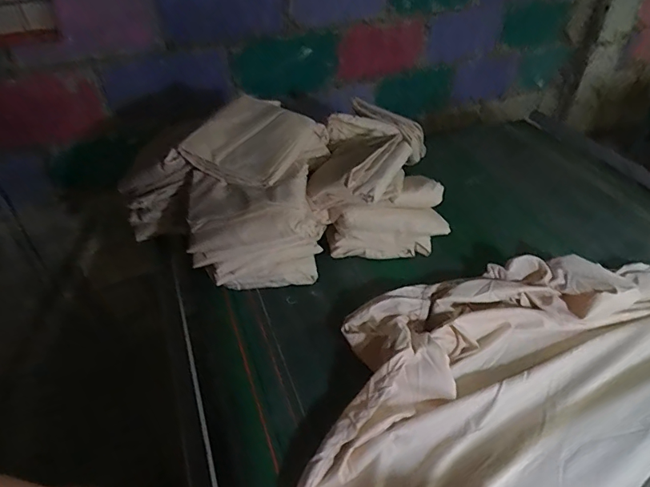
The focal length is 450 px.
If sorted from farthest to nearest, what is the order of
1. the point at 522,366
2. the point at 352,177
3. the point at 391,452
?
the point at 352,177
the point at 522,366
the point at 391,452

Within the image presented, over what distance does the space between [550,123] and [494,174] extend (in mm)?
640

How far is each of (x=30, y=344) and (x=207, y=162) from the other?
131.3 cm

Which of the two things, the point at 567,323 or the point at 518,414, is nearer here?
the point at 518,414

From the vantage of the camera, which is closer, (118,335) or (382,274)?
(382,274)

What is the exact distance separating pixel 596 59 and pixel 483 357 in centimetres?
227.1

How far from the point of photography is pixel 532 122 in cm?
162.9

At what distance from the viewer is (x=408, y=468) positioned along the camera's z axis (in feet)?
2.092

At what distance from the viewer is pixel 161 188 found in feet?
3.118

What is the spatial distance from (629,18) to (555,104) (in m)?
0.511

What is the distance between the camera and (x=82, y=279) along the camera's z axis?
152.7cm

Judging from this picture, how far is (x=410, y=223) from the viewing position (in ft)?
3.074

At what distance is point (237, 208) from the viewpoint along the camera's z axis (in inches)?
32.43

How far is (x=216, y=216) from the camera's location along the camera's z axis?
83.7cm

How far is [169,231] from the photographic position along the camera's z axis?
95.7 centimetres

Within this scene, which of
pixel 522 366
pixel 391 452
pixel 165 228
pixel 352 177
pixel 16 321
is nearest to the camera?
pixel 391 452

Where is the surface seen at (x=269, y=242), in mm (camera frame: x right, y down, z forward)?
(-104, -2, 834)

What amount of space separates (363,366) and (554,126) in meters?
1.340

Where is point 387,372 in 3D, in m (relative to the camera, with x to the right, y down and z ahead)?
(0.094, 0.197, 0.677)

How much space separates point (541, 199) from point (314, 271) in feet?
2.115

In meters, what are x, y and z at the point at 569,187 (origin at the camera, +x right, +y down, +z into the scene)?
(0.681, -0.155, 1.239)

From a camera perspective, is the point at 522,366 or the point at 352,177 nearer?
the point at 522,366

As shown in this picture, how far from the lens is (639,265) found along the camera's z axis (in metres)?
0.923
